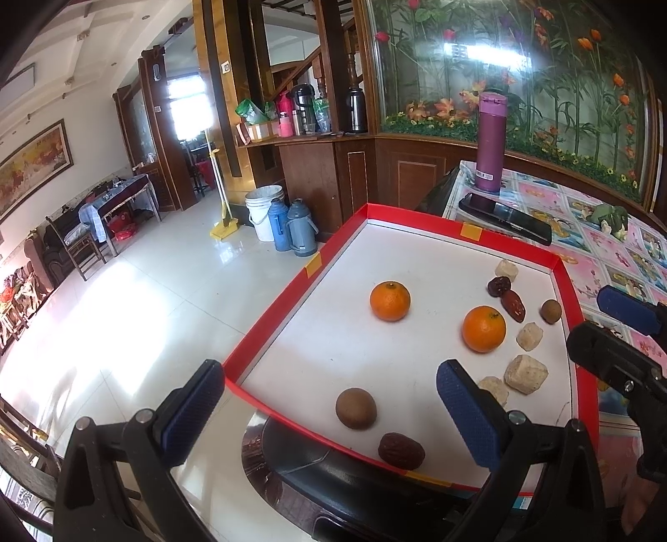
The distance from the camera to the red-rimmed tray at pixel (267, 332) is 7.3 in.
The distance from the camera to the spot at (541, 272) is 9.2 in.
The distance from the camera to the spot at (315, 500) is 4.5 in.
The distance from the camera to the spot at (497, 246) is 10.0 in.
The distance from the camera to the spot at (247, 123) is 59.6 in.
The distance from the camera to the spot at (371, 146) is 52.2 in.
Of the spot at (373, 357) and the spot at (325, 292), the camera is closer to the spot at (373, 357).
